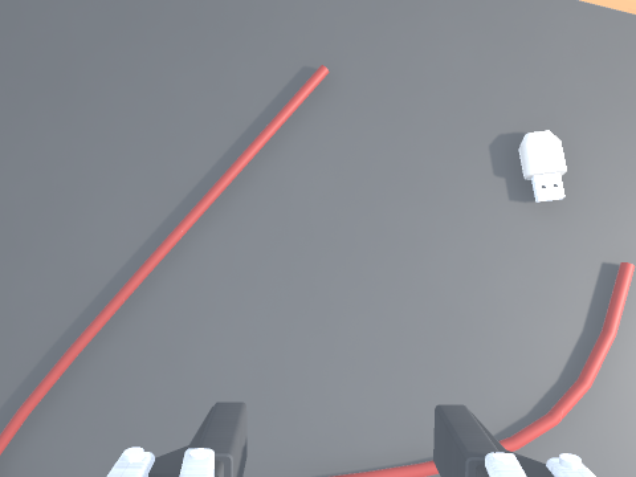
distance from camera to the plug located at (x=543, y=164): 26.8 cm
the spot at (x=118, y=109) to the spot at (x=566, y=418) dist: 27.1 cm
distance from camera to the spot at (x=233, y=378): 26.6 cm
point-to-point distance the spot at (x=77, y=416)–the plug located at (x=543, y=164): 25.2 cm
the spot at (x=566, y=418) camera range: 24.9 cm
